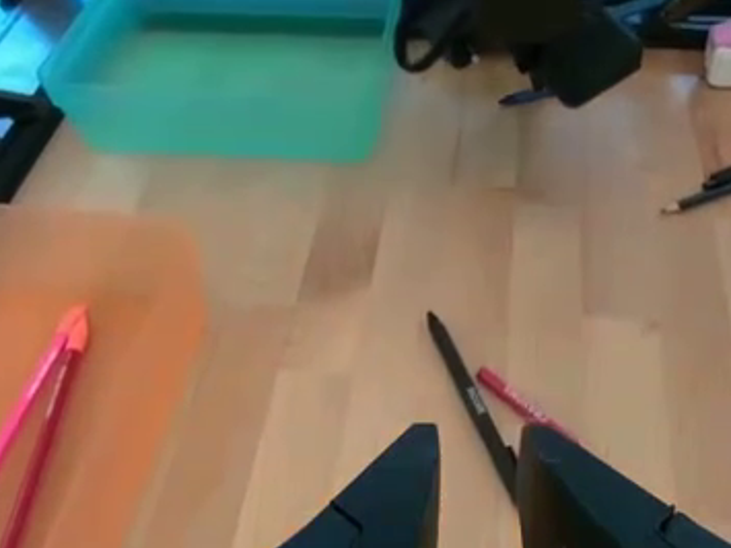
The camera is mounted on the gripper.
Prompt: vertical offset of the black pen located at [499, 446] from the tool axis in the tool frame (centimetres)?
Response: down 12.8cm

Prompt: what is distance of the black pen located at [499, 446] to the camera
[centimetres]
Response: roughly 37.6cm

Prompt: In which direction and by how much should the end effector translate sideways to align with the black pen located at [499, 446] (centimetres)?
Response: right 3.4cm

